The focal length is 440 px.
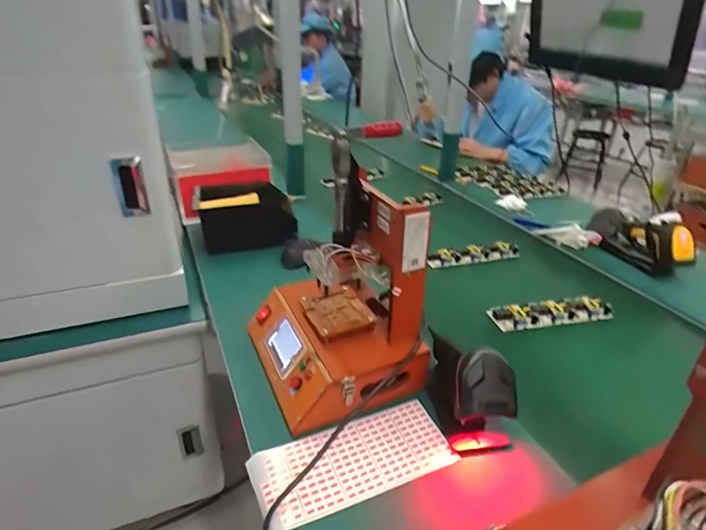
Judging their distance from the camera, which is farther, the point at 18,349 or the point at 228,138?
the point at 228,138

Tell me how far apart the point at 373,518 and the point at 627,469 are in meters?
0.266

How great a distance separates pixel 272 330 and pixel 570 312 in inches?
22.16

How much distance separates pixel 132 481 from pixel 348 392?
74.5 cm

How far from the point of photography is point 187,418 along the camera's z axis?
101.3 cm

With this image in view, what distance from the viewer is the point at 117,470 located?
98.6 centimetres

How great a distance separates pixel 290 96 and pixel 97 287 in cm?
75.4

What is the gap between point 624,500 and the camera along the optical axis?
40.1cm

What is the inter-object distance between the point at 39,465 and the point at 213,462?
1.242ft

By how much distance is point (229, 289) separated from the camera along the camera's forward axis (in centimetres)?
94.8

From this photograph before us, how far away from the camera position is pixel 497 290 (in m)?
1.053

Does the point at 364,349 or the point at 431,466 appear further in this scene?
the point at 364,349

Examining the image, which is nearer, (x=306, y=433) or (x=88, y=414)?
(x=306, y=433)

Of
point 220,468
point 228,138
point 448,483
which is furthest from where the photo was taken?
point 228,138

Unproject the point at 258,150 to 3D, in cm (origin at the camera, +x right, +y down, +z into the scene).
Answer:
(-27.6, -33.2, 127.7)

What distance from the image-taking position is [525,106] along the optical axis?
1.769 meters

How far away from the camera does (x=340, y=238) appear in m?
0.615

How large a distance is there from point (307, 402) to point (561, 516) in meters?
0.311

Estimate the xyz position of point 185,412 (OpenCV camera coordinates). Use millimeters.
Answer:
(-385, 339, 1005)

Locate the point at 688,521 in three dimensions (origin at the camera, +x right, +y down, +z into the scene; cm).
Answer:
(27.0, 20.6, 35.3)

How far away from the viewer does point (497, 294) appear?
3.451ft

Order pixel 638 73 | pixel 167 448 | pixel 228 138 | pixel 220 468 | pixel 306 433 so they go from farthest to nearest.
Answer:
pixel 228 138, pixel 220 468, pixel 167 448, pixel 638 73, pixel 306 433

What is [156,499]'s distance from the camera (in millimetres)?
1082
